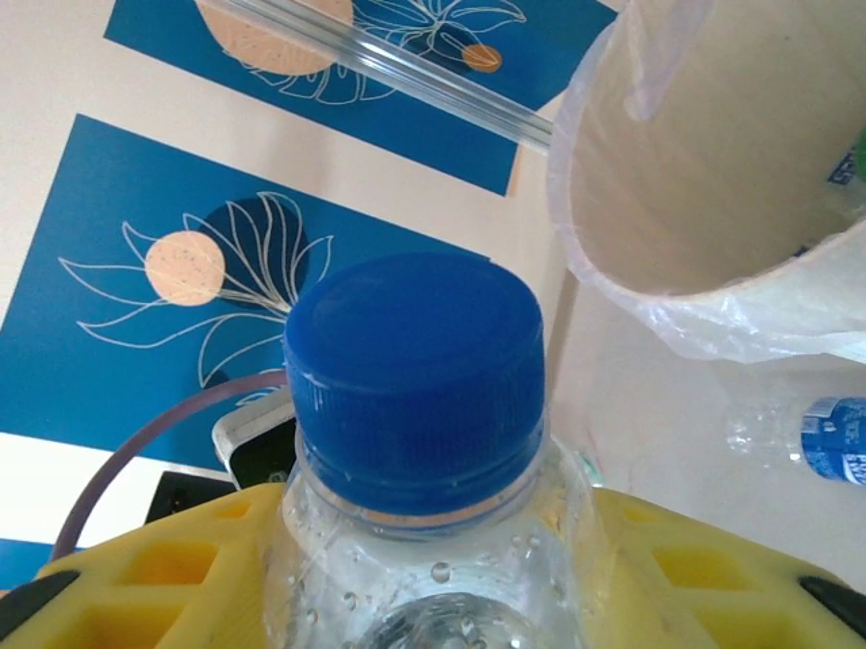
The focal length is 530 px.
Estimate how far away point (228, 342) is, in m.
0.733
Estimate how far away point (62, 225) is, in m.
0.672
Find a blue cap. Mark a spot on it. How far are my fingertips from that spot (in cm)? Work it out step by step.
Where the fingertips would meet: at (438, 514), depth ≈ 9.4 cm
Blue cap: at (416, 350), depth ≈ 6.7 cm
Forward = object depth - fingertip depth = 6.7 - 9.4 = -2.7 cm
Right of the fingertips ≈ -0.3 cm
Down from the fingertips ≈ -3.0 cm
Straight-line distance = sqrt(forward^2 + right^2 + down^2) = sqrt((-2.7)^2 + (-0.3)^2 + (-3.0)^2) = 4.0 cm
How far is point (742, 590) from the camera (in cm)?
6.2
